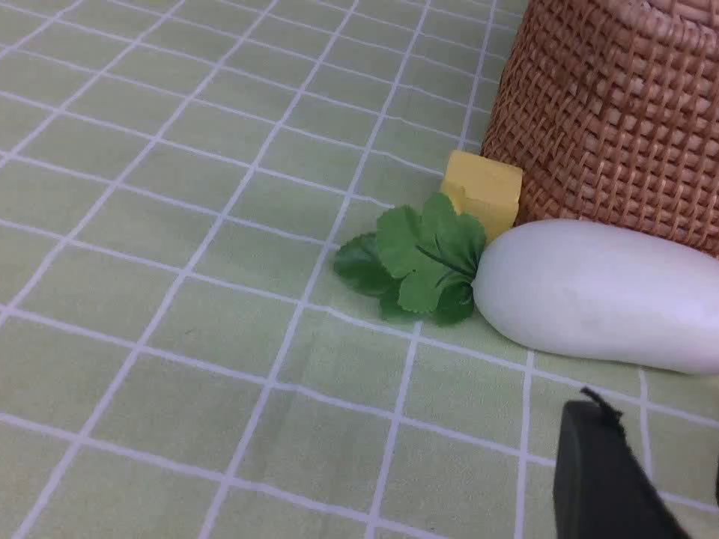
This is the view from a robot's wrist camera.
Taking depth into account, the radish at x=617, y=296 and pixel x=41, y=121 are 0.26 m apart.
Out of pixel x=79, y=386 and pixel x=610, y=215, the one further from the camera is pixel x=610, y=215.
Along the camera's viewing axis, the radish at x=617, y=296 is 0.24 m out.
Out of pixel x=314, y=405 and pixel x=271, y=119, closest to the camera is pixel x=314, y=405.
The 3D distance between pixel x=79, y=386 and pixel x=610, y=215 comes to 0.22 m.
